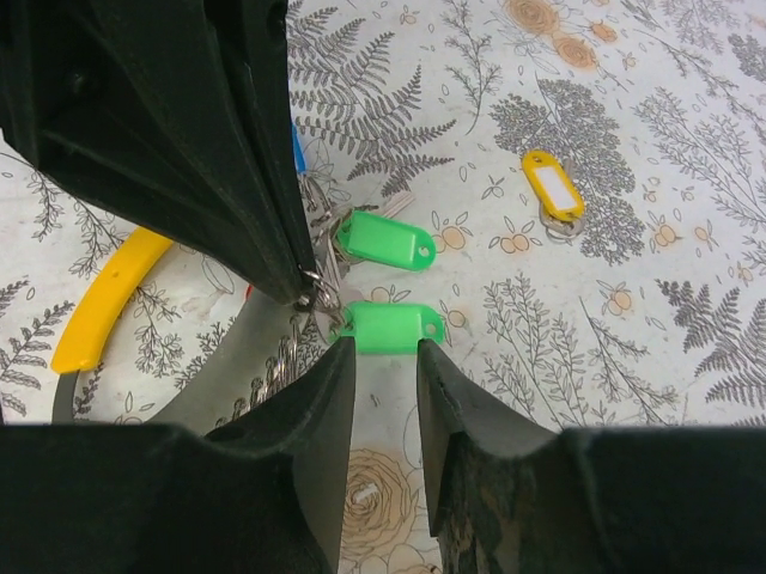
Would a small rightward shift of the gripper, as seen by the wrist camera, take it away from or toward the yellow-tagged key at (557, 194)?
Toward

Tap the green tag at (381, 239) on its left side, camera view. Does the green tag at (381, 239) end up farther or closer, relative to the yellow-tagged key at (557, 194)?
Closer

